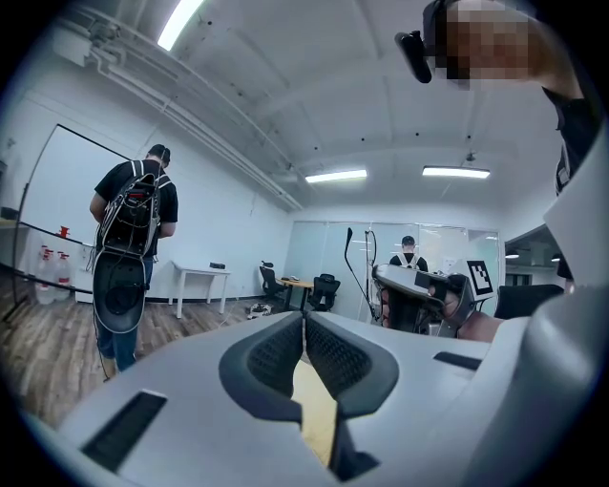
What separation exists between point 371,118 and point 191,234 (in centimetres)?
424.0

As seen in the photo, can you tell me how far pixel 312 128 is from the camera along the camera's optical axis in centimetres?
275.1

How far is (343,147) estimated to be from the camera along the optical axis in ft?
10.42

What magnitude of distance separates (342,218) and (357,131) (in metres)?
2.34

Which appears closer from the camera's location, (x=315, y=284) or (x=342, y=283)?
(x=315, y=284)

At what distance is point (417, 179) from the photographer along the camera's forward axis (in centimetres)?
336.9

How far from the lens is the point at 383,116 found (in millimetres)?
2116

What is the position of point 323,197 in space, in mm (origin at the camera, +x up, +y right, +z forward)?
(1528, 612, 4600)

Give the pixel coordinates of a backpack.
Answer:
[133, 228]

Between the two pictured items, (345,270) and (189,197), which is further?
(345,270)

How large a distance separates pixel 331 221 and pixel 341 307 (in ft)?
8.15

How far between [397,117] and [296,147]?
250.1cm

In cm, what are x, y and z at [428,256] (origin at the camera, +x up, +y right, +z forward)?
(-33.4, 305.9, 293.8)

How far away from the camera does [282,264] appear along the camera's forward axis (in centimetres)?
460.7

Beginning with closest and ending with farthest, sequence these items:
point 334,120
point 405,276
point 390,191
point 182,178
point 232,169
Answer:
point 405,276 < point 182,178 < point 334,120 < point 232,169 < point 390,191

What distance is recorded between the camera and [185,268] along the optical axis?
1774mm

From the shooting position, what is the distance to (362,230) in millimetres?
3835

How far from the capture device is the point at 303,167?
3.96 m
